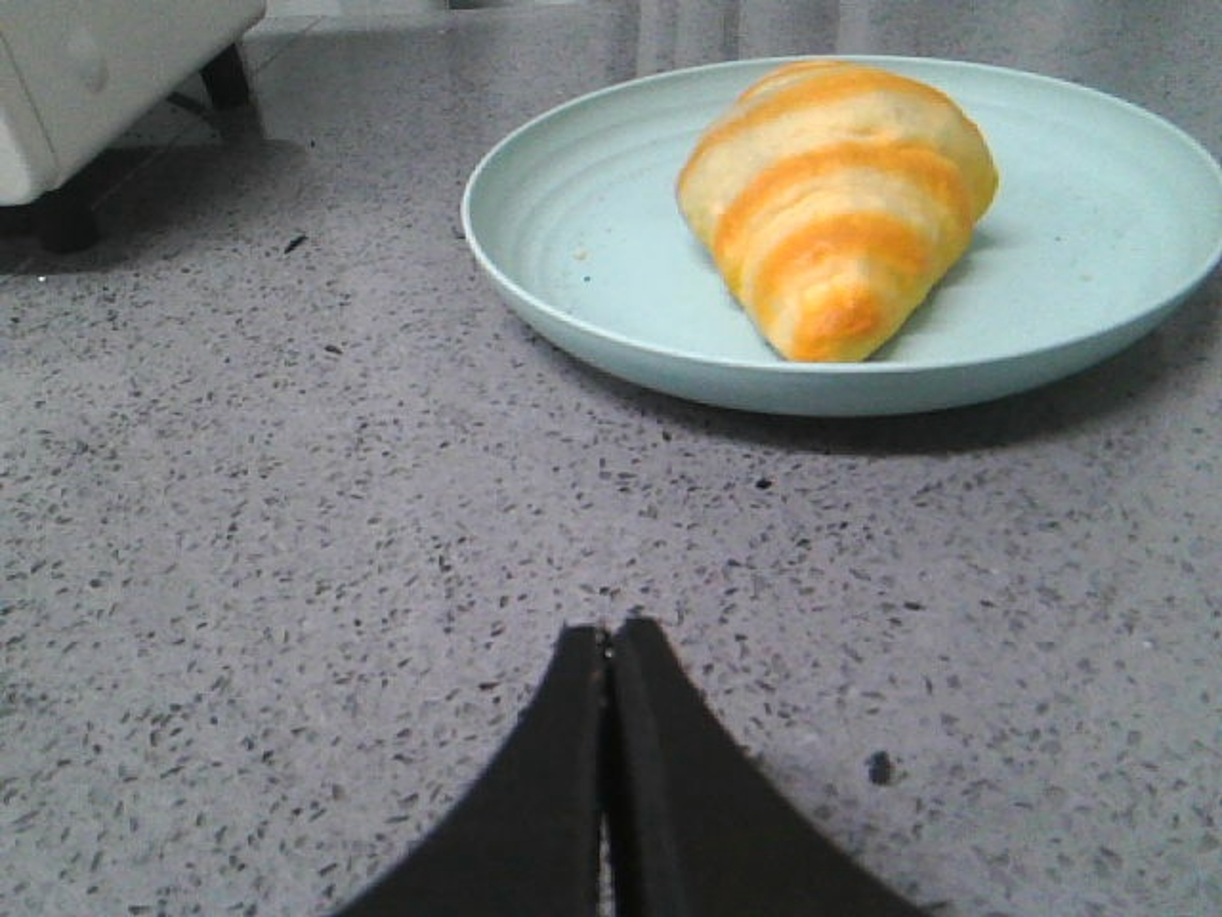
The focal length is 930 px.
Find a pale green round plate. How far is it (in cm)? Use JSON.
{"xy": [1100, 230], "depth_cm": 26.8}
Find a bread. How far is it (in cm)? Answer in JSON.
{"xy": [842, 182], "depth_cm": 22.7}
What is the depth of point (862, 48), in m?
0.436
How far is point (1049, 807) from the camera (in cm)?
14.1
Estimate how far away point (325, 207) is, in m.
0.338
